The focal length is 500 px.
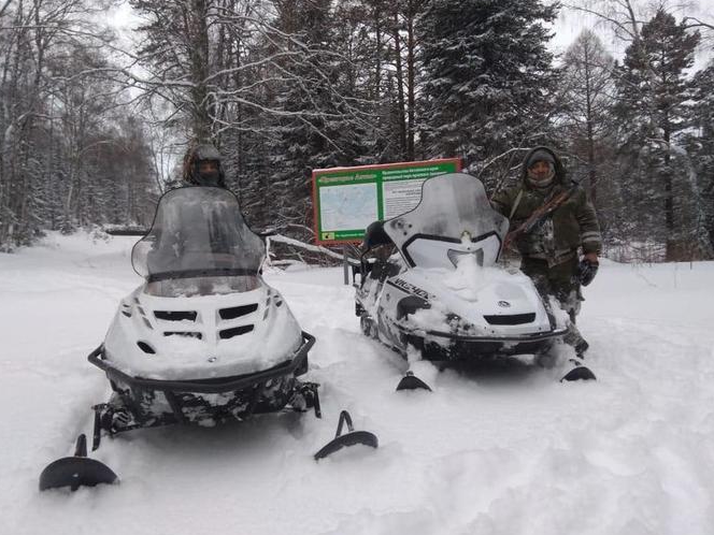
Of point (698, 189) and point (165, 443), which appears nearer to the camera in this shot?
point (165, 443)

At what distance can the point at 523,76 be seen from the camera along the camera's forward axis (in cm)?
1426

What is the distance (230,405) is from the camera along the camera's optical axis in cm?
262

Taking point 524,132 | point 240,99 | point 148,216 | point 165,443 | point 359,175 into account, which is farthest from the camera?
point 148,216

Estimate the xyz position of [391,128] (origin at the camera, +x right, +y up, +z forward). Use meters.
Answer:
(1.05, 4.21, 15.00)

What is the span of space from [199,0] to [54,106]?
75.2 ft

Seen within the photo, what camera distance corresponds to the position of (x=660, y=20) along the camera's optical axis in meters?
15.1

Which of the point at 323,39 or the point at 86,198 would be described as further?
the point at 86,198

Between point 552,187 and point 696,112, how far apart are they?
19256 millimetres

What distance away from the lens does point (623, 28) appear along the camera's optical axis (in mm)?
15745

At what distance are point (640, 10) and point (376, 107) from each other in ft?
31.9

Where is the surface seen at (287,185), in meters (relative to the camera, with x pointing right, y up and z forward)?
(-2.58, 3.05, 18.28)

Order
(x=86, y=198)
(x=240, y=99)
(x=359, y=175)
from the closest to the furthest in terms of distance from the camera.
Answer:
(x=359, y=175)
(x=240, y=99)
(x=86, y=198)

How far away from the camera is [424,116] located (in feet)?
49.9

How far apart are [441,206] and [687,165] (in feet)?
50.6

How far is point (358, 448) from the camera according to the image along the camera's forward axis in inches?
110

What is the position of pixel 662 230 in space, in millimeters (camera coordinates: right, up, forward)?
(12455, 1510, 20548)

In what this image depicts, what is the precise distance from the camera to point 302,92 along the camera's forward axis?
1498cm

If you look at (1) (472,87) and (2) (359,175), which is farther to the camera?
(1) (472,87)

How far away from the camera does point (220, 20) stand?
35.7ft

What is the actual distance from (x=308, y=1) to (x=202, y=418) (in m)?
10.6

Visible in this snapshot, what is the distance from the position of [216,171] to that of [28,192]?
27.7 metres

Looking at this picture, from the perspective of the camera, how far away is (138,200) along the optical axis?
216ft
